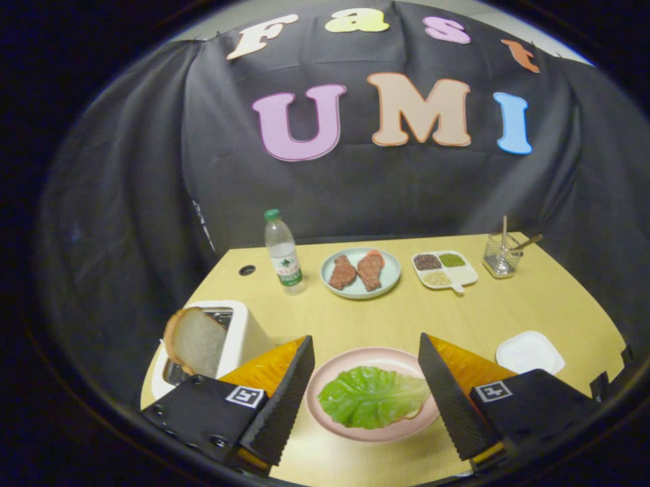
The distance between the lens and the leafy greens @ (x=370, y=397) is 0.231 m.
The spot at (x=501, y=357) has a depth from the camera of 0.243 m.
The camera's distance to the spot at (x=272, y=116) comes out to 0.641 m.
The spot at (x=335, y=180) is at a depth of 0.743 m.
